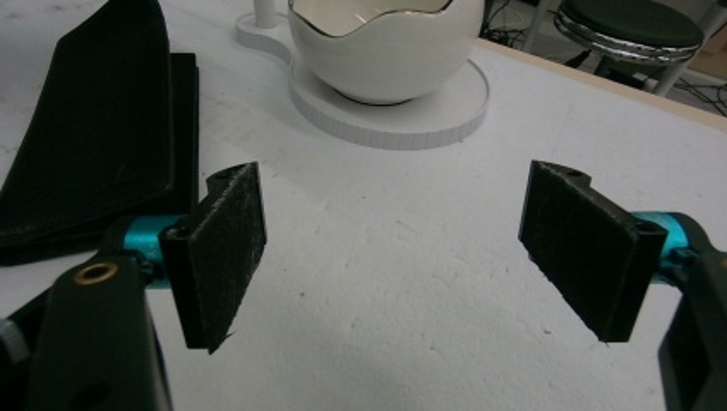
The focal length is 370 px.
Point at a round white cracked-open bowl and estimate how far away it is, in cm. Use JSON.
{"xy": [383, 47], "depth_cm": 21.8}
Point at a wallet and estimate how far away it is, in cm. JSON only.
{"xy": [105, 166], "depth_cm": 20.3}
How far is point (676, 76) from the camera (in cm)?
150.8
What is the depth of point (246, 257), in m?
0.098
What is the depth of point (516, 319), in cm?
18.2
